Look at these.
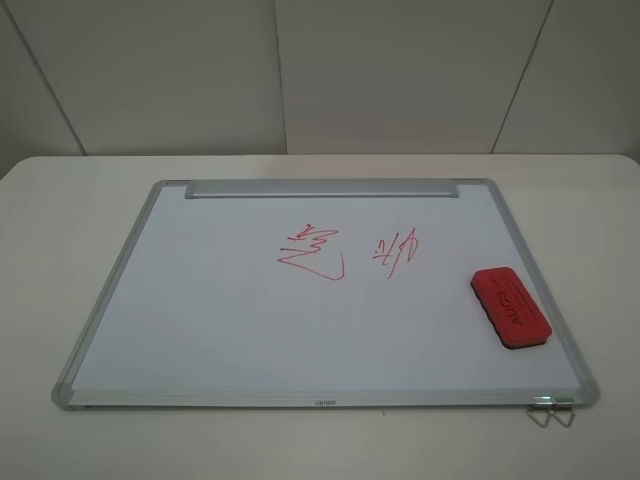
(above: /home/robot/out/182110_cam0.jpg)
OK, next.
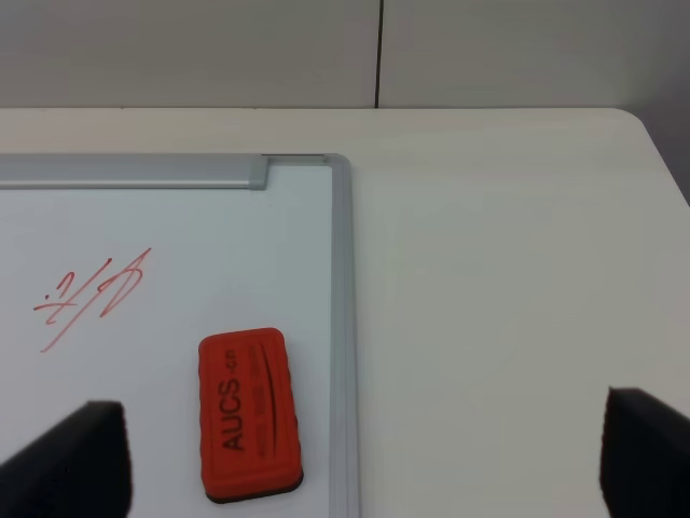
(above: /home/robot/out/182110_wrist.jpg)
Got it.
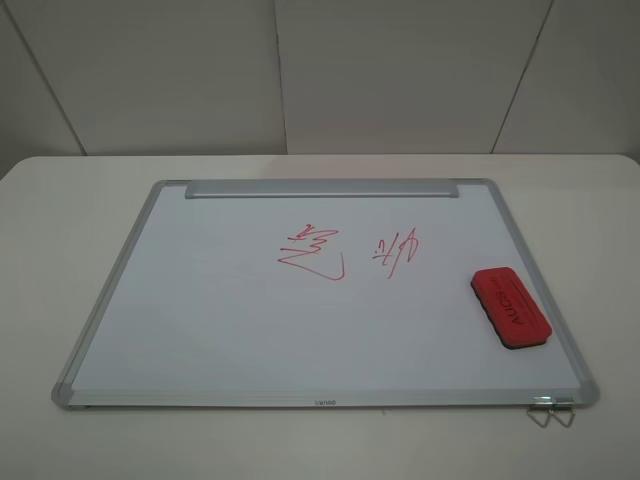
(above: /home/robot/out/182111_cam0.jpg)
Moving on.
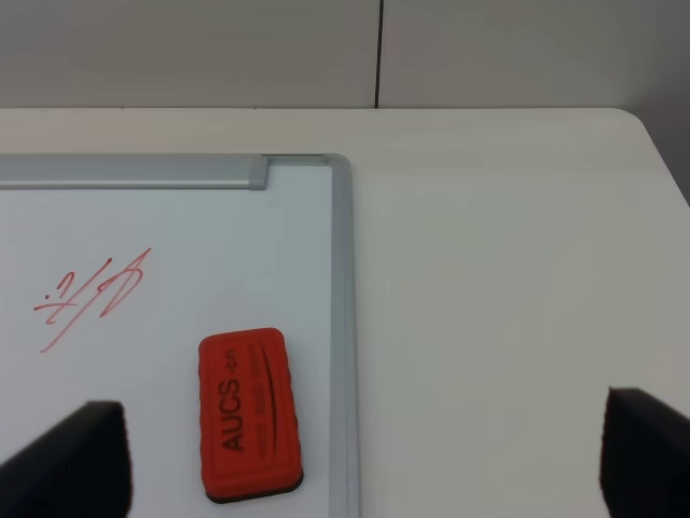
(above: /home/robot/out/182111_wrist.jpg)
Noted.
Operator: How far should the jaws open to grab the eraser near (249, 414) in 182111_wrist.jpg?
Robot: 5.4 cm.
